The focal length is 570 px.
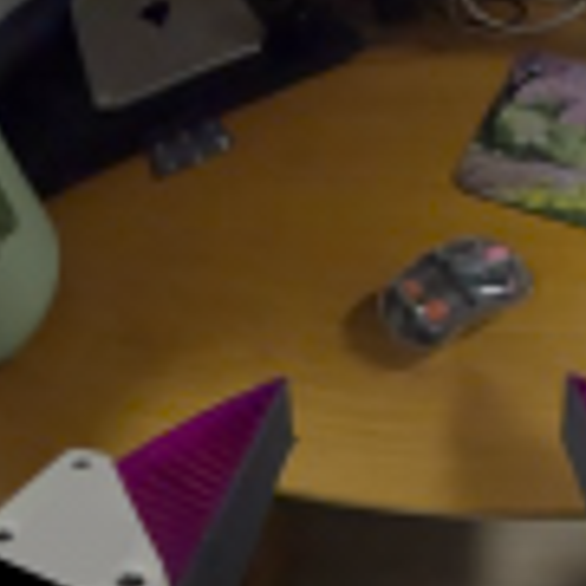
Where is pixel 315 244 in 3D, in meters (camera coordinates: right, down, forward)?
(0.016, -0.036, 0.419)

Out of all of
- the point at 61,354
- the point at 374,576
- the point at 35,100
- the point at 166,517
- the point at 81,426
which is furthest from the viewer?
the point at 374,576

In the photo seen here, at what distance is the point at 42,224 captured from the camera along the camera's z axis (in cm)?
38.8

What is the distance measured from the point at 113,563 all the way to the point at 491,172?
0.412m

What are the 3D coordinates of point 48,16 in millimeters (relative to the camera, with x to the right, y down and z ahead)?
(-304, -293, 563)

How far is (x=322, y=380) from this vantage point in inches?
14.06

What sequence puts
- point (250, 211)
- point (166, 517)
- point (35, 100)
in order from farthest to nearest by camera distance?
point (35, 100) → point (250, 211) → point (166, 517)

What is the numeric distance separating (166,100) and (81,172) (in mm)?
104

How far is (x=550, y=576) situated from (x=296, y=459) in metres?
0.873

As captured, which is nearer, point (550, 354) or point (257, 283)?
point (550, 354)

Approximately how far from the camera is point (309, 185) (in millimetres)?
454

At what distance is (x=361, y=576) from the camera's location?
1.004 meters

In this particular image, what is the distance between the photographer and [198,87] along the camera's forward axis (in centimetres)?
50.1

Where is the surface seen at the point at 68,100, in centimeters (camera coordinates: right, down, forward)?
(-23.4, -17.5, 51.7)

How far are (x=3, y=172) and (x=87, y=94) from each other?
216 mm

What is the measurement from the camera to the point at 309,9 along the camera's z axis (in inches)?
20.05

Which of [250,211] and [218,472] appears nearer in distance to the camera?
[218,472]

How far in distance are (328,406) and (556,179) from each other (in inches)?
9.86

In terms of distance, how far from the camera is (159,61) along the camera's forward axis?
0.513 meters

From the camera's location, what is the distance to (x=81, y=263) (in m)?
0.449

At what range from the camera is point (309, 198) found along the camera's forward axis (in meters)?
0.445

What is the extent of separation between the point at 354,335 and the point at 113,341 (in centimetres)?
17.4

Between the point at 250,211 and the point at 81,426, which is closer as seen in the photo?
the point at 81,426
